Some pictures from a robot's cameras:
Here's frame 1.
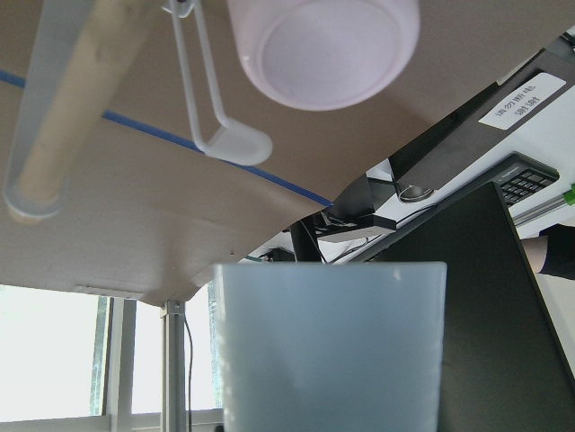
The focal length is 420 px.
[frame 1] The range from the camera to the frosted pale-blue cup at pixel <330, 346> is 0.104 m.
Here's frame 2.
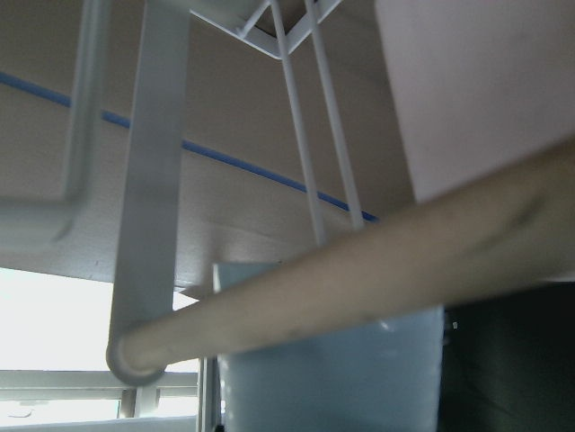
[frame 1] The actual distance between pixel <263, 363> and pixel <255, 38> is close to 0.093 m.
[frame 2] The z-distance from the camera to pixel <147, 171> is 0.149 m.
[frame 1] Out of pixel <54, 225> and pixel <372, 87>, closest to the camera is pixel <372, 87>.
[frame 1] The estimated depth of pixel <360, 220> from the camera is 0.685 m.
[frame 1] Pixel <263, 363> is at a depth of 0.109 m.
